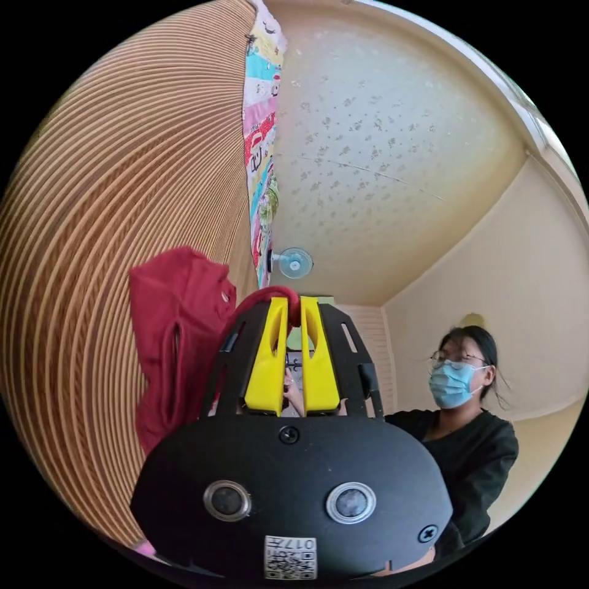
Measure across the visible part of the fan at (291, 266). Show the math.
True span ≈ 36.5 cm
Edge pixels: (288, 249), (294, 279)
Apparent span = sqrt((294 - 288)^2 + (279 - 249)^2) = 31 px
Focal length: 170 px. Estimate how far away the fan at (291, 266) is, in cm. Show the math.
Depth = focal length * true span / apparent span = 170 * 36.5 / 31 = 200.2 cm
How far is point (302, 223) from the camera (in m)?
1.835
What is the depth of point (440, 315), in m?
2.383
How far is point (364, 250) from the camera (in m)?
2.258
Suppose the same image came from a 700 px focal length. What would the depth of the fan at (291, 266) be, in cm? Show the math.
Depth = focal length * true span / apparent span = 700 * 36.5 / 31 = 824.2 cm
